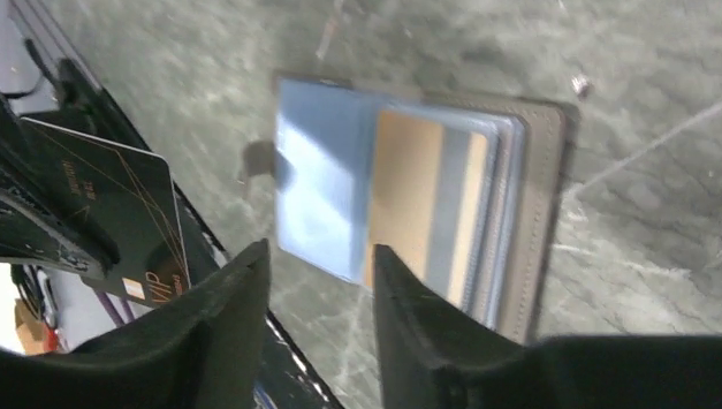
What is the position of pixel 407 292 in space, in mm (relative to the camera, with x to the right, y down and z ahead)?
(9, 18, 103)

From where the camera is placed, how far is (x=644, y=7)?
5.93 inches

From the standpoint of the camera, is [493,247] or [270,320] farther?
[270,320]

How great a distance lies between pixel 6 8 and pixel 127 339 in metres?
0.724

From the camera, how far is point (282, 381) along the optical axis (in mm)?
342

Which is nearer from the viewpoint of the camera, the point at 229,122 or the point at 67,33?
the point at 229,122

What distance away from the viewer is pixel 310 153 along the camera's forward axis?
0.826 feet

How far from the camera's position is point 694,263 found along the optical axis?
0.157m

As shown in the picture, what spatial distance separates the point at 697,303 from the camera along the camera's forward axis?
0.523ft

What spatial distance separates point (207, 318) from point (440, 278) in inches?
5.46

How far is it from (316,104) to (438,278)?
0.100 m

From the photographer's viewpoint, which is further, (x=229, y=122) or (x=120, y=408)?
(x=229, y=122)

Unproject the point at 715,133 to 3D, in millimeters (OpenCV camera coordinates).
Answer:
(102, -21, 146)

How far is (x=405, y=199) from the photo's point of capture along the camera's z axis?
0.705ft

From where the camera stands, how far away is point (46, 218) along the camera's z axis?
17.2 centimetres

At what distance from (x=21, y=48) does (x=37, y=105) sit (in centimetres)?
9.4

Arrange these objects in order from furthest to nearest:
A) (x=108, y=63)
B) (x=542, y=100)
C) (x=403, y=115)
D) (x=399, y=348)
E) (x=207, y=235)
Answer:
1. (x=108, y=63)
2. (x=207, y=235)
3. (x=403, y=115)
4. (x=542, y=100)
5. (x=399, y=348)

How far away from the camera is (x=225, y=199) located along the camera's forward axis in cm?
34.5

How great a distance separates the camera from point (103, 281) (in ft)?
0.657

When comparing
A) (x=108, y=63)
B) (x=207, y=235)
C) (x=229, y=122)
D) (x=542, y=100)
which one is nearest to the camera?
(x=542, y=100)

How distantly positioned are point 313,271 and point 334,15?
0.463ft

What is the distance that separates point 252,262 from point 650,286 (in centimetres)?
13.0

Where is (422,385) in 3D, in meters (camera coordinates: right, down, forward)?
(0.007, 0.022, 0.062)
